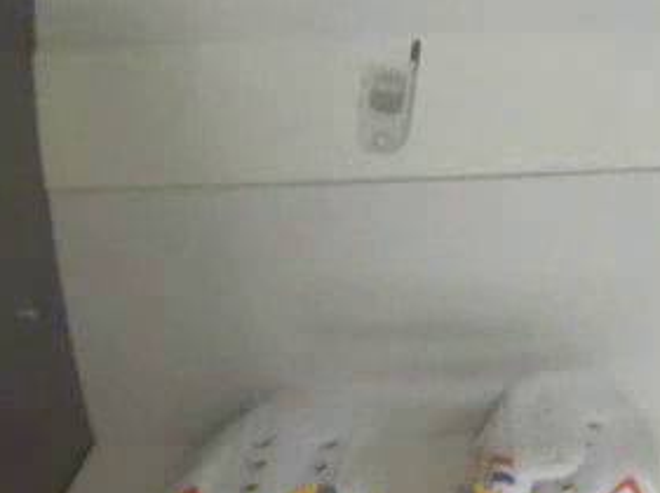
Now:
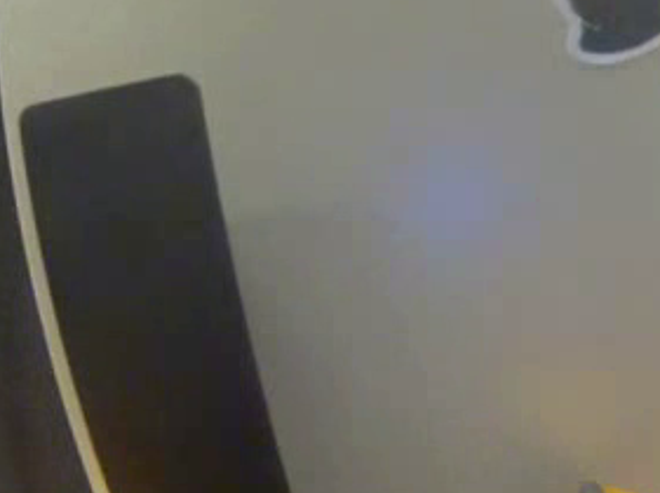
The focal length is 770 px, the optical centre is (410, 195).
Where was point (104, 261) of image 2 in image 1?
moved
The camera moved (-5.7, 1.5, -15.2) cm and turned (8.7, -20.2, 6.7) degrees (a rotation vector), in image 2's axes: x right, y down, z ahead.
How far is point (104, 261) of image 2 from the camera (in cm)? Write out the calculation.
Same point in image 1: it moved, so can't triangulate
Depth by eye: about 11.2 cm
